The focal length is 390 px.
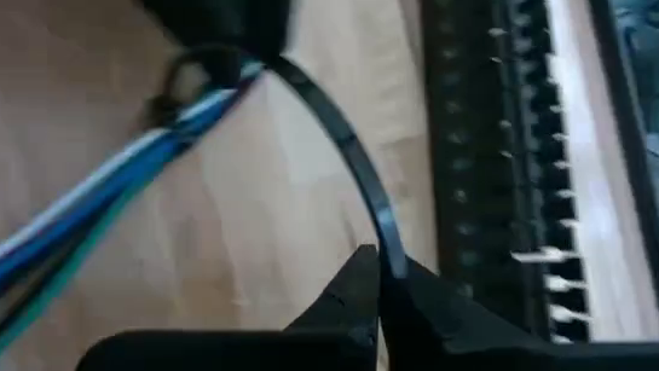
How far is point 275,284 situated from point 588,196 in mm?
321

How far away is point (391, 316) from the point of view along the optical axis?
0.086 meters

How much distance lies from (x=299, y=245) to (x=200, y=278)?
0.036 metres

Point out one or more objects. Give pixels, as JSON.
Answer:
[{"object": "black ziptie", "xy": [352, 155]}]

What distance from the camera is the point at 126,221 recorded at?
103mm

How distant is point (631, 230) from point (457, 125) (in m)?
0.356

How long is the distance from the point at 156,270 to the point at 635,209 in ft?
1.673

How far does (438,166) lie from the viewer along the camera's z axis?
18.8 cm

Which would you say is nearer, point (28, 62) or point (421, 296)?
point (421, 296)

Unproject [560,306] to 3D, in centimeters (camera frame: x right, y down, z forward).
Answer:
(11.0, 5.8, 18.2)

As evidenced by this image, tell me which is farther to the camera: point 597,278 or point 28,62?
point 597,278

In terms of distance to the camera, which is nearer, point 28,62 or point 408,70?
point 28,62

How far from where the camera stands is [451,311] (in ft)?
0.216

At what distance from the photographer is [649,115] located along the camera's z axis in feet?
7.110

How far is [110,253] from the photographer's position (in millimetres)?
100

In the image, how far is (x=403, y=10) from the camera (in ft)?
0.648

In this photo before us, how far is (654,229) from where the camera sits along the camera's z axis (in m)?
0.427

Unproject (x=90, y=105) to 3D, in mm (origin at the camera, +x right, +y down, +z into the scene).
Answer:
(-62, -21, 102)
